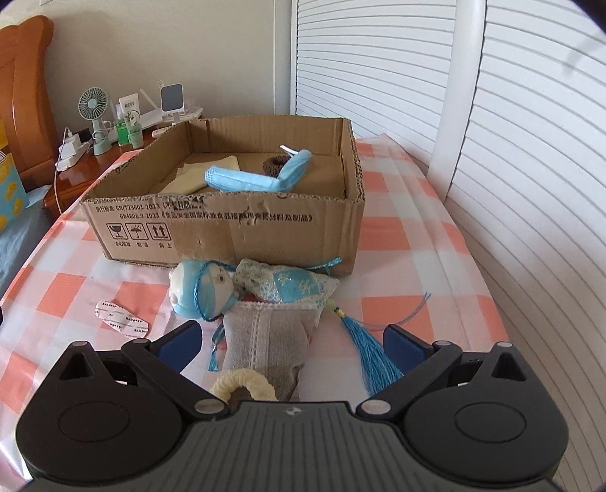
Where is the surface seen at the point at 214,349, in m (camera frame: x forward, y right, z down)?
(0.189, -0.056, 0.064)

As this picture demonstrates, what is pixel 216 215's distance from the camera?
0.663 ft

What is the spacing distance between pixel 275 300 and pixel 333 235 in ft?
0.208

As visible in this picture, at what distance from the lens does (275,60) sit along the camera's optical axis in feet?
2.739

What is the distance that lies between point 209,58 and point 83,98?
450 millimetres

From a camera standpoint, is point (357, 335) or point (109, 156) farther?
point (109, 156)

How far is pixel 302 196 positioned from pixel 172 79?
3.055 feet

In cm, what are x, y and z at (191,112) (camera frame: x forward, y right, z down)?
(76.8, -32.1, -46.9)

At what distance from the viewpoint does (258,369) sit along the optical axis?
0.531ft

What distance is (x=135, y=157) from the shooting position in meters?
0.282

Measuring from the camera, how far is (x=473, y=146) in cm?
29.9

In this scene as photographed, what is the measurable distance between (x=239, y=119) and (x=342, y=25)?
436 mm

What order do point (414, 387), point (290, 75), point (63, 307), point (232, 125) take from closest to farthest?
1. point (414, 387)
2. point (63, 307)
3. point (232, 125)
4. point (290, 75)

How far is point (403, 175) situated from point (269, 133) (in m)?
0.209

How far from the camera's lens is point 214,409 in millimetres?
55

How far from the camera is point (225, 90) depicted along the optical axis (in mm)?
871

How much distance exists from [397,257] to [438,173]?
0.703 feet

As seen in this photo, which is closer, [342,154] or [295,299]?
[295,299]

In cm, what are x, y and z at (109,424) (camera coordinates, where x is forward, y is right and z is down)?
(4.3, -3.9, 3.5)

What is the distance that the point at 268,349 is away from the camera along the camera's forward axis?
168 millimetres

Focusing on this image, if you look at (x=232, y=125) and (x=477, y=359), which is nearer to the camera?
(x=477, y=359)

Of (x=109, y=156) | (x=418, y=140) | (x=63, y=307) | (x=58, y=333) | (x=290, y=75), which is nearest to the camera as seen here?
(x=58, y=333)

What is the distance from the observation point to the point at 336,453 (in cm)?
4.3
